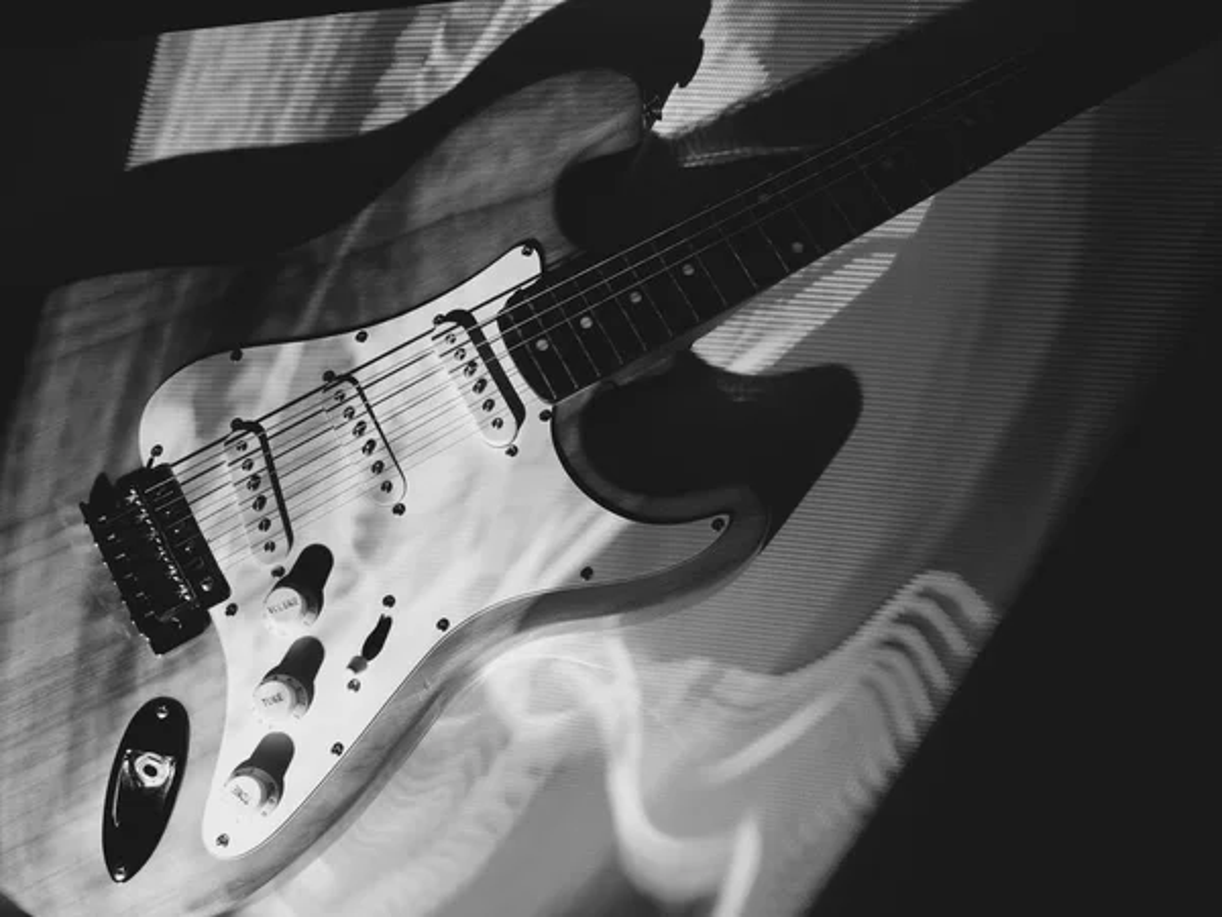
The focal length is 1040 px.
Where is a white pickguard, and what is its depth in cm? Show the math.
Pixel: (381, 551)
Opposite edges: (202, 820), (536, 400)
Size in the image = sqrt((536 - 202)^2 + (820 - 400)^2) = 537 px
Real size ≈ 27.2 cm
Distance = focal length * real size / size in the image = 1040 * 27.2 / 537 = 52.7 cm
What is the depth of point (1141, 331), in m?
0.599
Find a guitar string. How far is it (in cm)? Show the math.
Pixel: (656, 251)
Opposite edges: (198, 496), (1011, 62)
Size in the image = sqrt((1011 - 198)^2 + (496 - 62)^2) = 922 px
Real size ≈ 46.9 cm
Distance = focal length * real size / size in the image = 1040 * 46.9 / 922 = 52.9 cm
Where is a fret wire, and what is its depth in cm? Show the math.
Pixel: (528, 345)
Opposite edges: (512, 300), (550, 400)
Size in the image = sqrt((550 - 512)^2 + (400 - 300)^2) = 107 px
Real size ≈ 5.4 cm
Distance = focal length * real size / size in the image = 1040 * 5.4 / 107 = 52.5 cm
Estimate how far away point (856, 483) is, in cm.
59.8
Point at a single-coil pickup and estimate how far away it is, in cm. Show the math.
Pixel: (259, 492)
Opposite edges: (239, 420), (275, 561)
Size in the image = sqrt((275 - 239)^2 + (561 - 420)^2) = 146 px
Real size ≈ 7.4 cm
Distance = focal length * real size / size in the image = 1040 * 7.4 / 146 = 52.7 cm
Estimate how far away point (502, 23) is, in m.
0.595
